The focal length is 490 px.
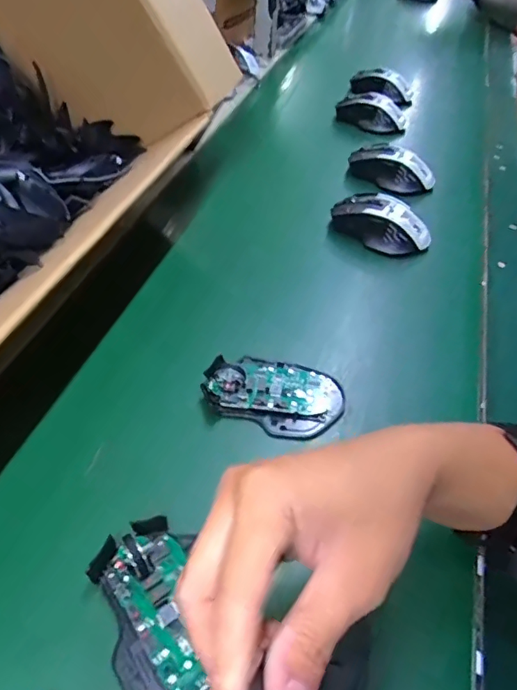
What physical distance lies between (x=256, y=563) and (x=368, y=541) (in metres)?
0.048

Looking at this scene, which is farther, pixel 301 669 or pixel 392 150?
pixel 392 150

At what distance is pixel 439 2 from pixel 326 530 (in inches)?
67.76

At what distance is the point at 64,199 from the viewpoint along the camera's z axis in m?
0.460

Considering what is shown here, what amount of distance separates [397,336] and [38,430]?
0.405m

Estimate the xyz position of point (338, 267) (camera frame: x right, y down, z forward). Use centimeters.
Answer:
(9.4, -9.1, 57.0)

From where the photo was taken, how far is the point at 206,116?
0.519 m

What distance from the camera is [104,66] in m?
0.571

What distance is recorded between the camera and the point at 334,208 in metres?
0.584

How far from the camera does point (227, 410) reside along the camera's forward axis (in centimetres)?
40.2

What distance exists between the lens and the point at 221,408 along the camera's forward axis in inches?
15.81

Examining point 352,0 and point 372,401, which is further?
point 352,0

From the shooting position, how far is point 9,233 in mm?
424

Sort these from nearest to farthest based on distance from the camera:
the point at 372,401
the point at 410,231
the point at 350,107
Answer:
the point at 410,231, the point at 372,401, the point at 350,107

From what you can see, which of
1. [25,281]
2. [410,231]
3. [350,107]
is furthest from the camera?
[350,107]

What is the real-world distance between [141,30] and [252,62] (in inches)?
16.89

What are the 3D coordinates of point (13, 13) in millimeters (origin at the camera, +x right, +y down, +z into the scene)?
(-270, -366, 538)

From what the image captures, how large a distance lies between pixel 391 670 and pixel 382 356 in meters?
0.348

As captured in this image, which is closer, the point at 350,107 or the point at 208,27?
the point at 208,27

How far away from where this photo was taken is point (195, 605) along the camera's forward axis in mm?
196

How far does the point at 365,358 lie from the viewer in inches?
23.77

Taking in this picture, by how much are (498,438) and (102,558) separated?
25.3 centimetres

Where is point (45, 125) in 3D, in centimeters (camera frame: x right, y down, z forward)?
(-22.4, -23.1, 51.2)
